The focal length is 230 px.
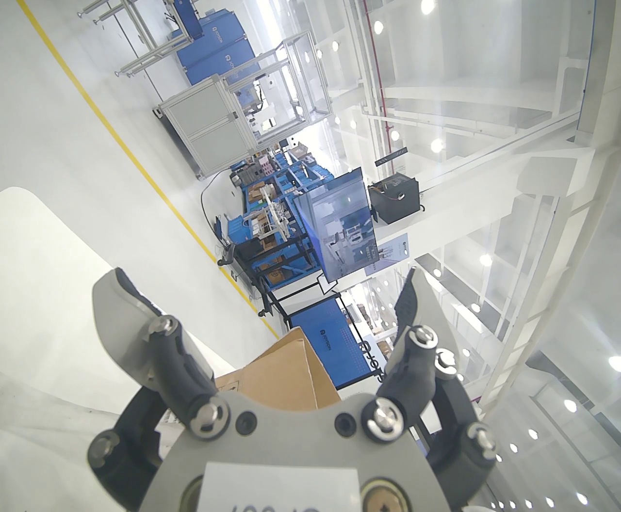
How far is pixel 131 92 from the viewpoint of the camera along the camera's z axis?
2068 millimetres

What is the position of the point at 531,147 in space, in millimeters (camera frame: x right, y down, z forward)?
(2977, -1426, 2723)

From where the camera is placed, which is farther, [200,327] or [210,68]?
[210,68]

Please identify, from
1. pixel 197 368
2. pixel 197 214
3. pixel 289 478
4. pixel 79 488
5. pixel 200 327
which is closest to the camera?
pixel 289 478

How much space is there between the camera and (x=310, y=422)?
68mm

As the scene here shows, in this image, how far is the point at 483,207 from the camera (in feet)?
10.458

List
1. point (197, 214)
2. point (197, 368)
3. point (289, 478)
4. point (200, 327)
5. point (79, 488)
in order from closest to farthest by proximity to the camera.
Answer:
1. point (289, 478)
2. point (197, 368)
3. point (79, 488)
4. point (200, 327)
5. point (197, 214)

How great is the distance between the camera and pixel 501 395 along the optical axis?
5.498 metres

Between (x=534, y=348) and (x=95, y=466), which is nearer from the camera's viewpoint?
(x=95, y=466)

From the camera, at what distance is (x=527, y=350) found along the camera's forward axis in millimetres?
4522

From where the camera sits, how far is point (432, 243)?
3376 millimetres

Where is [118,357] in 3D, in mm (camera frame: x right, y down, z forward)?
(-73, 40, 90)

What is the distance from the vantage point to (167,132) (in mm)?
2558

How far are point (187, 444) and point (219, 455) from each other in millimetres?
11

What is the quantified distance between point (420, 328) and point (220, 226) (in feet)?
10.693

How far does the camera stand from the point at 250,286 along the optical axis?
327.5 cm

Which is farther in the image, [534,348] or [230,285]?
[534,348]

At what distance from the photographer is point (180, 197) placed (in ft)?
7.734

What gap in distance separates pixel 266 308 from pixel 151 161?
2194 mm

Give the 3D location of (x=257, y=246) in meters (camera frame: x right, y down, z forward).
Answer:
(-0.550, -0.173, 3.146)

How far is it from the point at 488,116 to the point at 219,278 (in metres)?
4.617

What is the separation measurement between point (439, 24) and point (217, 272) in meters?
5.119

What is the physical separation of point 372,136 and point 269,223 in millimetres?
4151
